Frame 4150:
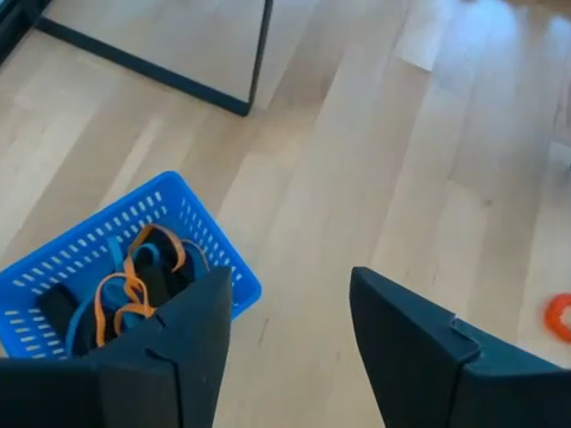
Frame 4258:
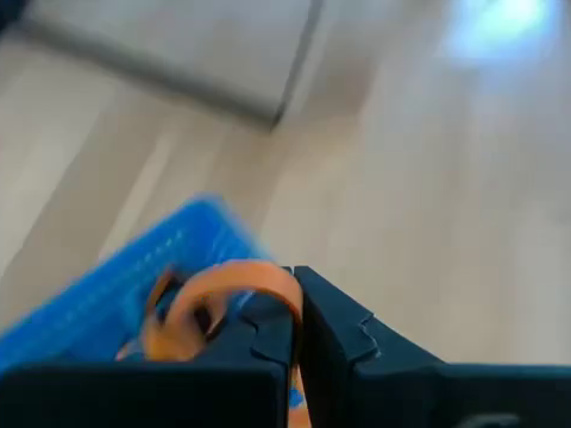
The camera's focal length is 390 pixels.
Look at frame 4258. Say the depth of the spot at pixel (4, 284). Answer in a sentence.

The range from the camera to the spot at pixel (4, 284) is 8.8 inches.

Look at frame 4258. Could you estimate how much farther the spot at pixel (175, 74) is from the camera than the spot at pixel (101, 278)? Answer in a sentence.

From the camera, the spot at pixel (175, 74) is more distant than the spot at pixel (101, 278) by 4.6 inches.

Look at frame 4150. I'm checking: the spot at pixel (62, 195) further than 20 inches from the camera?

no

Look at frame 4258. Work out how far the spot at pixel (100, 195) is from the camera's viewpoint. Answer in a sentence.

Relative to the camera, the spot at pixel (100, 195) sits at a depth of 10.1 inches.

